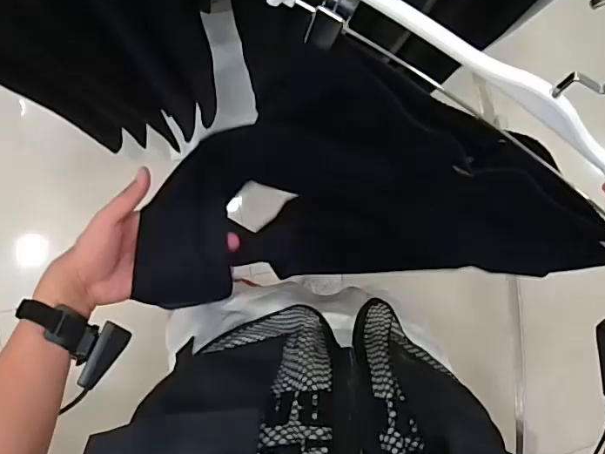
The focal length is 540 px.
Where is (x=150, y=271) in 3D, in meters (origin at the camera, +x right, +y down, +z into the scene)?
(-0.148, 0.044, 0.507)

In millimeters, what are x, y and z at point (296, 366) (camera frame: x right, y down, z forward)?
(-4, 103, 389)

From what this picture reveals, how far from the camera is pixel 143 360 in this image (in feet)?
2.46

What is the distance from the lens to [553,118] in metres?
0.30

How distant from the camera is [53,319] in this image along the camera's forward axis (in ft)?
1.43

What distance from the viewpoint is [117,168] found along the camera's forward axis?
4.700 feet

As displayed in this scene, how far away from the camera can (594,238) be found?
40.8cm

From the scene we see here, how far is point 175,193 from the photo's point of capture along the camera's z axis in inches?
20.48

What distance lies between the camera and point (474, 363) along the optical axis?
5.316ft

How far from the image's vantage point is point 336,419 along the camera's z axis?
34.4 cm

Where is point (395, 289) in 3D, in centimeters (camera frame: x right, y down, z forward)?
(27.9, 18.3, 157.7)

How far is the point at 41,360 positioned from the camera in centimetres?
41.5
